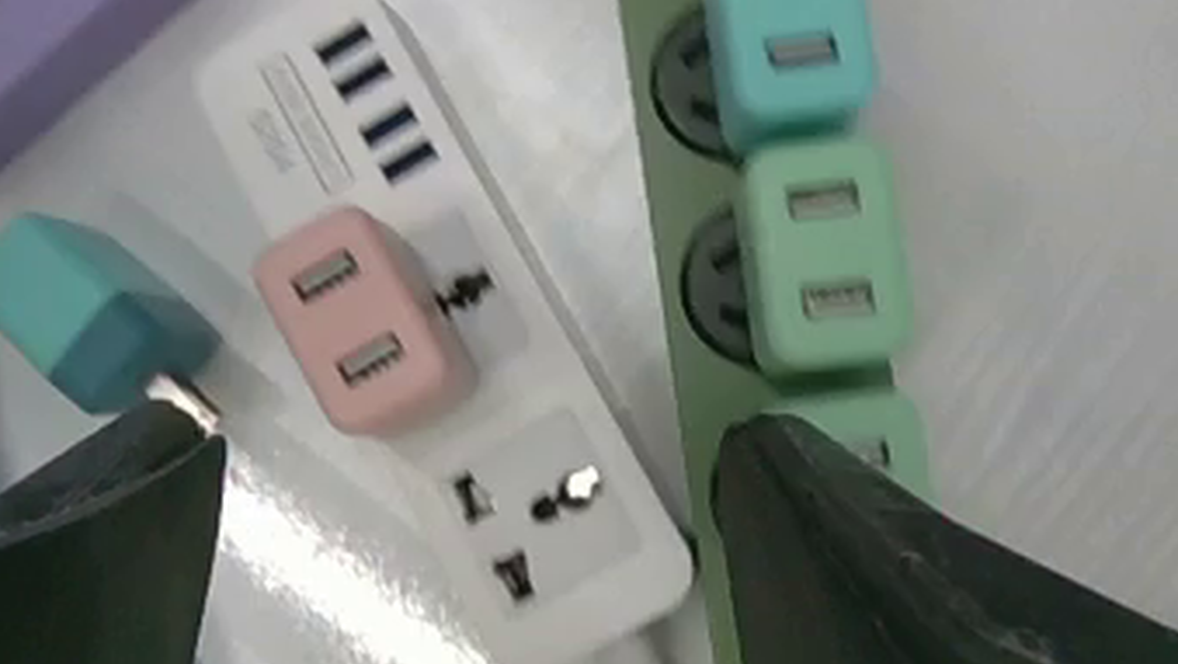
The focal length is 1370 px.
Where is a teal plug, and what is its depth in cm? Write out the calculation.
Position in the image: (60, 290)
Endpoints: (6, 230), (153, 377)
Size in pixels = sqrt((153 - 6)**2 + (377 - 230)**2) = 208 px
True size ~ 4.7 cm
Distance from the camera = focal length * true size / size in pixels = 1370 * 4.7 / 208 = 31.0 cm
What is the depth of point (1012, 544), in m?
0.303
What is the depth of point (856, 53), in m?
0.241
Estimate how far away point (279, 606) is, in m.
0.329
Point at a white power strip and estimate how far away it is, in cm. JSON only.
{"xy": [540, 509], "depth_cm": 29.1}
